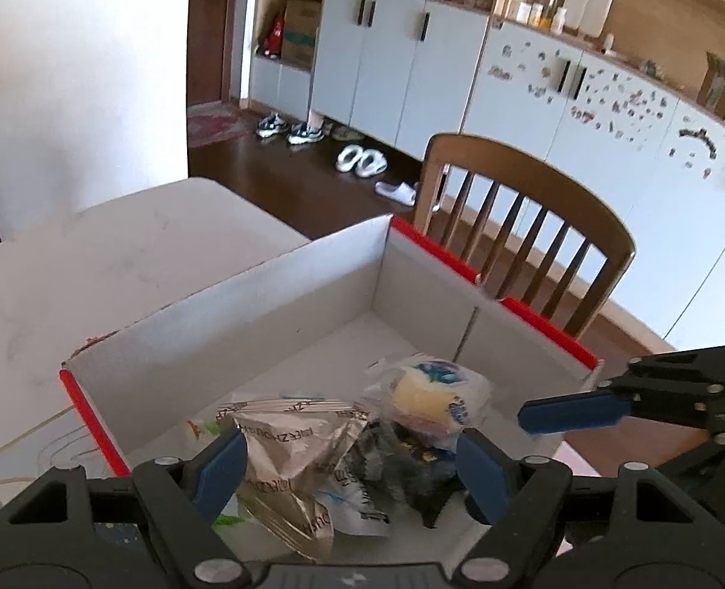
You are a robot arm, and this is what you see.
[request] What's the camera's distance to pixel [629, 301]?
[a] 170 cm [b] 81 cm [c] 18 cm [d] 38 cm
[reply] a
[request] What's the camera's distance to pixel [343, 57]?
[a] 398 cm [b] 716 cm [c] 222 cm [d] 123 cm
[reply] c
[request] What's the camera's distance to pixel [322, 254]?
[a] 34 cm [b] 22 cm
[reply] a
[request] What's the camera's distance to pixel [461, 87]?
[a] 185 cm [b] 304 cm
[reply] a
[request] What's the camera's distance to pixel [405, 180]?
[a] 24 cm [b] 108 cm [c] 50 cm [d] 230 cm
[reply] d
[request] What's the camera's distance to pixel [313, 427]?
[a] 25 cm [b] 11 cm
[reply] a
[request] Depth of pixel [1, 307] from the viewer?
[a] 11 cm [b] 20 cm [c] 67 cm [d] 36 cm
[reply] d
